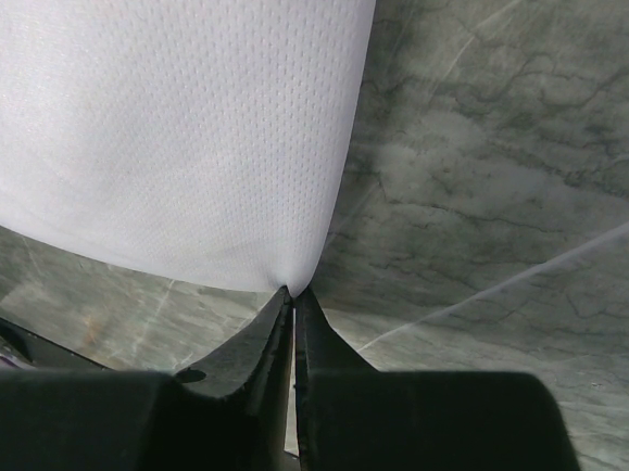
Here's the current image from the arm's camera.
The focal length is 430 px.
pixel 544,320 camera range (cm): 11
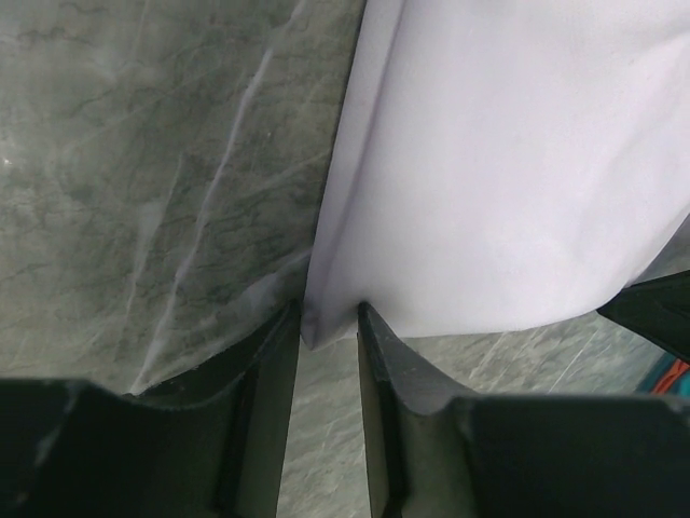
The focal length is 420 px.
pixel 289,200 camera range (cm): 13
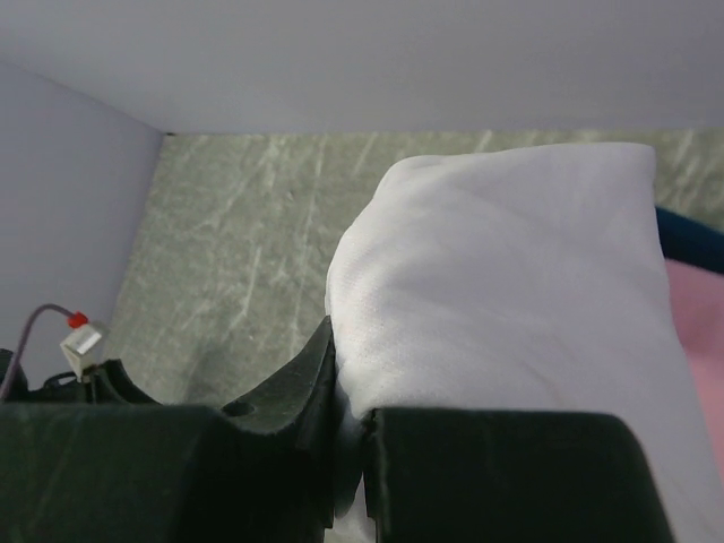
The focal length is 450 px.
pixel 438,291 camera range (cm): 10
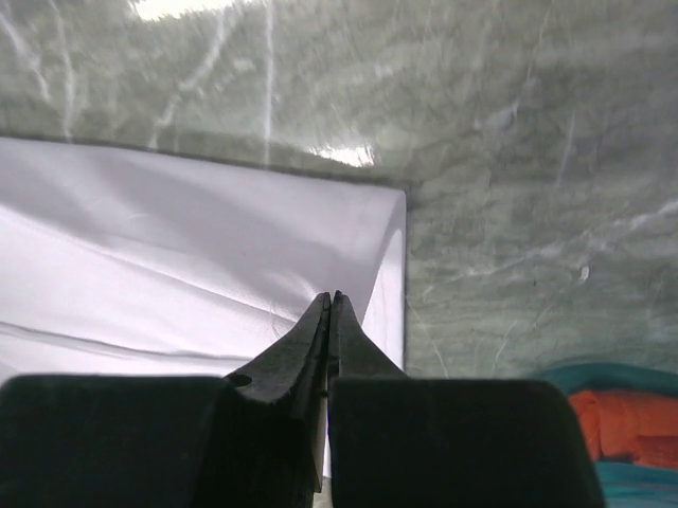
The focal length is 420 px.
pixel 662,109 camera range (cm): 15
